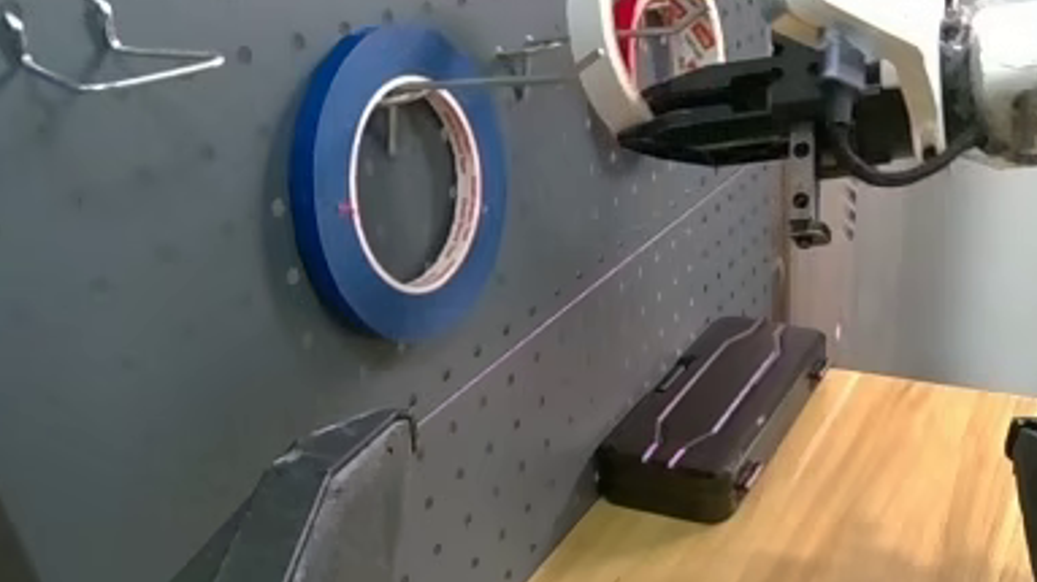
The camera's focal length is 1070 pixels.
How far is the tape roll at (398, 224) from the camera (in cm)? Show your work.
Actual size ≈ 11.4 cm
Edges: (398, 25), (398, 339)
Size in pixels = 339 - 25 = 314 px
Depth = focal length × actual size / size in pixels = 1070 × 11.4 / 314 = 38.8 cm
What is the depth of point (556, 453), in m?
0.558
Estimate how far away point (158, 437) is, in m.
0.324
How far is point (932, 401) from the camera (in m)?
0.694
